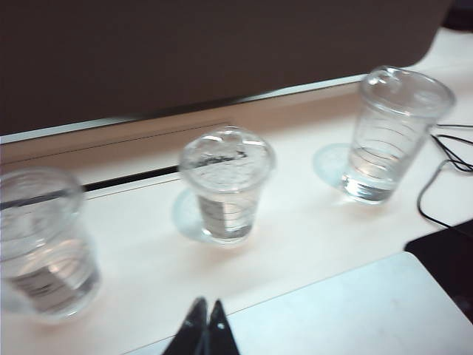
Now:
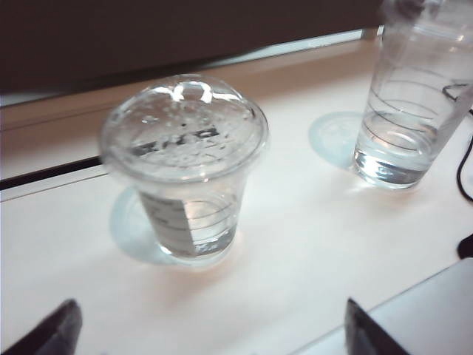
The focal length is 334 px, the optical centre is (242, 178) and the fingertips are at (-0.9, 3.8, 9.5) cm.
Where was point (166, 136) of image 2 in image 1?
[215, 165]
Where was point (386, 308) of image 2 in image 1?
[341, 276]
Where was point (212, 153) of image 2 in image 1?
[241, 177]
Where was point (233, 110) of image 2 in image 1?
[255, 151]
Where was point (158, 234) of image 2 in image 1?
[205, 222]
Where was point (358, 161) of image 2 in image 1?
[345, 182]
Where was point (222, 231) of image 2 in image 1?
[244, 223]
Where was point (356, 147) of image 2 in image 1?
[344, 172]
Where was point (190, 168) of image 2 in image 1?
[227, 185]
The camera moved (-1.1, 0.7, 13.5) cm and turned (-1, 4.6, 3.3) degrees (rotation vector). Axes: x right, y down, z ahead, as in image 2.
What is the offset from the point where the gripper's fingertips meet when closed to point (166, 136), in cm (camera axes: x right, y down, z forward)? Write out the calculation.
In image 1: (215, 165)
Lens distortion: small
Corrected for the turn = (215, 165) rotated by (1, -4.6, -3.3) degrees = (187, 161)
Disparity in y = 161 - 136 = 25 px
Pixels from centre = 161 - 178 = -17 px
Depth = (focal length · move down - pixels from centre · move ahead) / disparity = (334 · 0.7 - (-17) · 13.5) / 25 = (233.8 - (-229.5)) / 25 = 463.3 / 25 = 18.5 cm
Right of the camera = (x - centre x) · depth / focal length = (166 - 242) · 18.5 / 334 = -4.2 cm
Down from the camera = (y - centre y) · depth / focal length = (136 - 178) · 18.5 / 334 = -2.3 cm
From the fingertips = (right, down, depth) - fingertips = (-4.2, -2.3, 18.5) - (-0.9, 3.8, 9.5) = (-3.3, -6.1, 9.0) cm
Would the fingertips close on that exact spot? no
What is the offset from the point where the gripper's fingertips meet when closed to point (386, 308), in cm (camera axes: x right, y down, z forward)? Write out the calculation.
In image 1: (341, 276)
Lens distortion: small
Corrected for the turn = (341, 276) rotated by (1, -4.6, -3.3) degrees = (317, 263)
Disparity in x = 317 - 386 = -69 px
Pixels from centre = 317 - 242 = 75 px
Depth = (focal length · move right - pixels from centre · move ahead) / disparity = (334 · (-1.1) - 75 · 13.5) / (-69) = (-367.4 - 1012.5) / (-69) = -1379.9 / (-69) = 20.0 cm
Right of the camera = (x - centre x) · depth / focal length = (386 - 242) · 20.0 / 334 = 8.6 cm
Down from the camera = (y - centre y) · depth / focal length = (308 - 178) · 20.0 / 334 = 7.8 cm
From the fingertips = (right, down, depth) - fingertips = (8.6, 7.8, 20.0) - (-0.9, 3.8, 9.5) = (9.5, 4.0, 10.5) cm
Would the fingertips close on that exact spot? no
